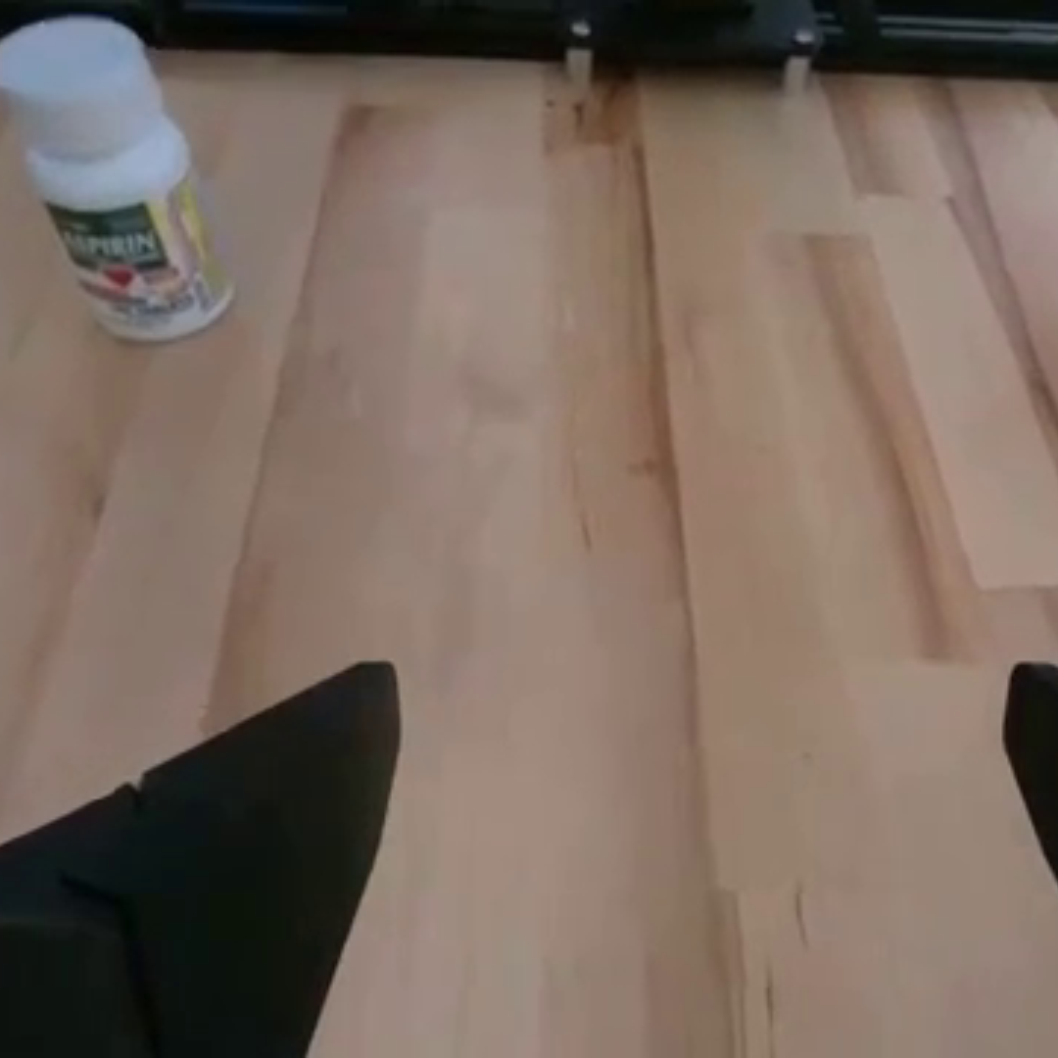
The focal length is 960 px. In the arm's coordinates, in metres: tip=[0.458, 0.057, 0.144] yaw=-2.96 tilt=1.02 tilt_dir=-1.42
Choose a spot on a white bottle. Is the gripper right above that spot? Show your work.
White bottle: at (107, 148)
Spot straight below the gripper: (636, 996)
Offset right in the image: about -0.165 m
Offset up in the image: about 0.215 m
Image right, in the arm's axes = (cos(yaw), sin(yaw)) = (cos(-2.96), sin(-2.96)) = (-0.984, -0.181)
Image up, in the arm's axes = (-sin(yaw), cos(yaw)) = (0.181, -0.984)
Move = offset right * image right + offset up * image up = -0.165 * (-0.984, -0.181) + 0.215 * (0.181, -0.984) = (0.201, -0.182) m
Goal = tip + move = (0.458, 0.057) + (0.201, -0.182) = (0.659, -0.125) m
Distance to move = sqrt(0.201^2 + (-0.182)^2) = 0.271 m
Lined up (within 0.02 m)? 0.271 >= 0.02, so no
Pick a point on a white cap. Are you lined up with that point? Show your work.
White cap: at (74, 74)
Spot straight below the gripper: (636, 996)
Offset right in the image: about -0.170 m
Offset up in the image: about 0.224 m
Image right, in the arm's axes = (cos(yaw), sin(yaw)) = (cos(-2.96), sin(-2.96)) = (-0.984, -0.181)
Image up, in the arm's axes = (-sin(yaw), cos(yaw)) = (0.181, -0.984)
Move = offset right * image right + offset up * image up = -0.170 * (-0.984, -0.181) + 0.224 * (0.181, -0.984) = (0.208, -0.190) m
Goal = tip + move = (0.458, 0.057) + (0.208, -0.190) = (0.666, -0.133) m
Distance to move = sqrt(0.208^2 + (-0.190)^2) = 0.282 m
Lined up (within 0.02 m)? 0.282 >= 0.02, so no
